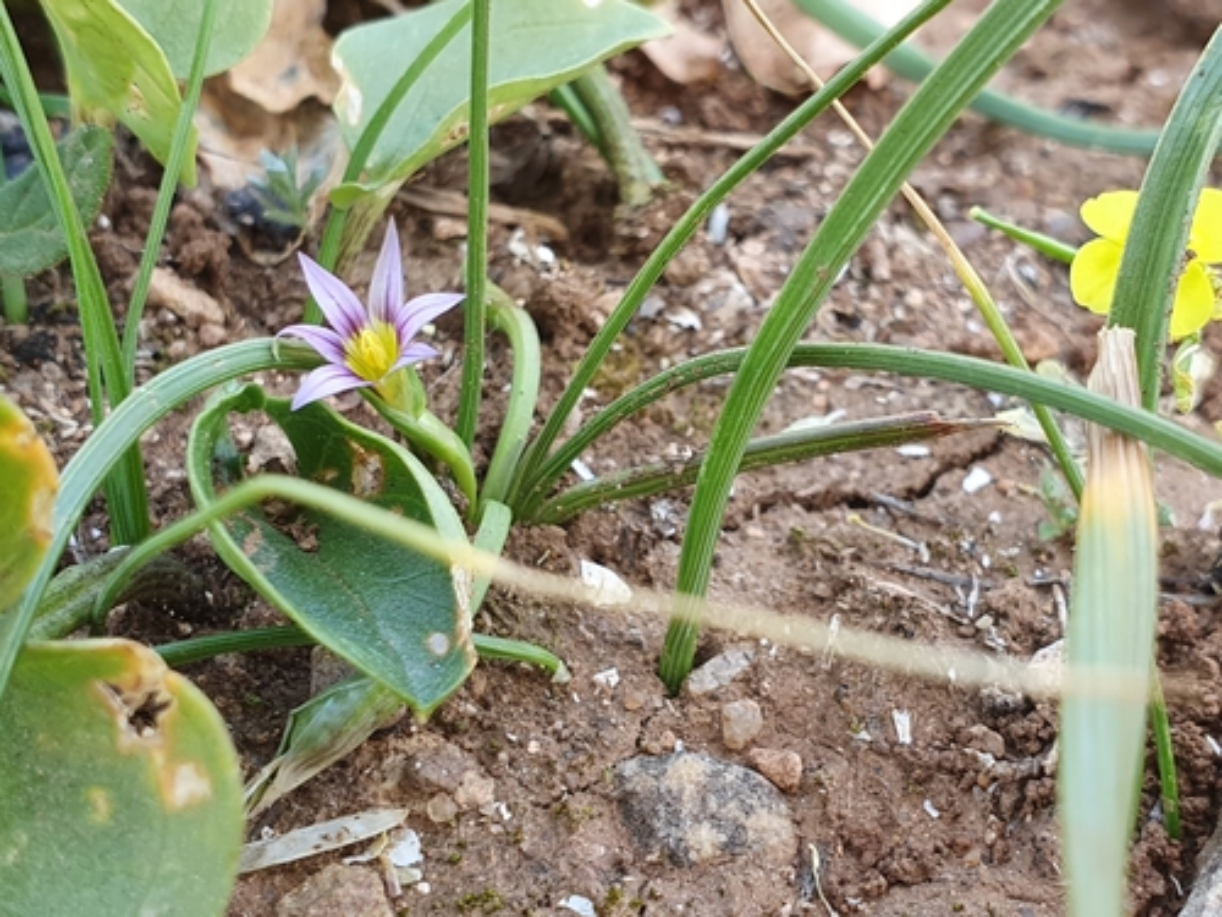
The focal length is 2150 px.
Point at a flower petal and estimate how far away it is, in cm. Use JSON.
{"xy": [387, 277], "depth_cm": 17.5}
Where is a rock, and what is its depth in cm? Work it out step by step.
Location: (702, 810)
Opposite edges: (617, 788), (795, 835)
Size in the image = √((795 - 617)² + (835 - 788)²) = 184 px
Real size ≈ 1.5 cm
Distance from the camera = focal length · real size / size in the image = 2150 · 1.5 / 184 = 17.5 cm
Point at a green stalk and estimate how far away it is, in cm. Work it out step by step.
Location: (751, 460)
Opposite edges: (531, 519), (995, 421)
Size in the image = √((995 - 531)² + (519 - 421)²) = 474 px
Real size ≈ 3.8 cm
Distance from the camera = focal length · real size / size in the image = 2150 · 3.8 / 474 = 17.2 cm
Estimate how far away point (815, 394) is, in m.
0.218
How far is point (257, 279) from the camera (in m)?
0.221
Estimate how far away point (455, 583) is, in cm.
15.9
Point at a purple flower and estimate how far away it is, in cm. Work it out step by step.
Location: (365, 328)
Opposite edges: (294, 409), (402, 260)
Size in the image = √((402 - 294)² + (409 - 260)²) = 184 px
Real size ≈ 1.5 cm
Distance from the camera = focal length · real size / size in the image = 2150 · 1.5 / 184 = 17.5 cm
